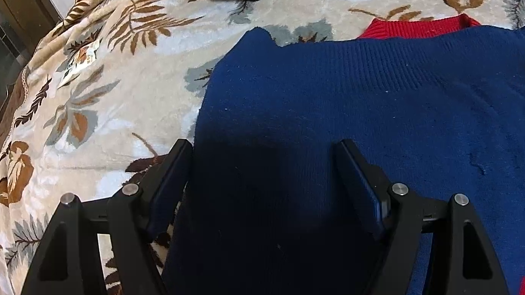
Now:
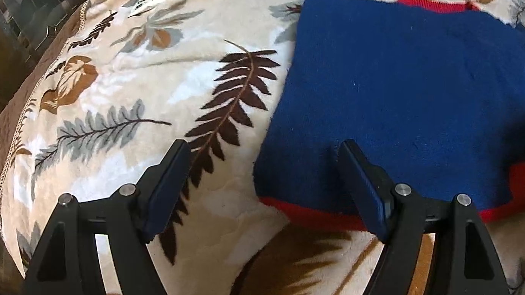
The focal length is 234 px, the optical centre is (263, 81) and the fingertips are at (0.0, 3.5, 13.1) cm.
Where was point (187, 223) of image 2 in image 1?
out of view
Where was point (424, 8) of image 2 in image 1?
[404, 38]
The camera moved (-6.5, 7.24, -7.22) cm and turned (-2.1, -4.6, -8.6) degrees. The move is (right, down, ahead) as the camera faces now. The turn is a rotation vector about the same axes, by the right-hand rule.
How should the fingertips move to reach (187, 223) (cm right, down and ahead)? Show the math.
Match in image 1: out of view, so can't triangulate
Depth by eye ≈ 13.9 cm
Right of the camera ≈ -5.4 cm
Down from the camera ≈ 10.2 cm
Offset = (right, down, depth) - fingertips = (-5.4, 10.2, 13.9) - (0.0, 3.5, 13.1) = (-5.4, 6.7, 0.8) cm
Would closing now pinch that exact spot? no
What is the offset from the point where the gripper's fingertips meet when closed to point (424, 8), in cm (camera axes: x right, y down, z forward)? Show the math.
Match in image 1: (404, 38)
Lens distortion: too large to triangulate
Depth by eye ≈ 23.8 cm
Right of the camera ≈ 20.8 cm
Down from the camera ≈ -9.3 cm
Offset = (right, down, depth) - fingertips = (20.8, -9.3, 23.8) - (0.0, 3.5, 13.1) = (20.8, -12.8, 10.7) cm
Would closing now pinch that exact spot? no
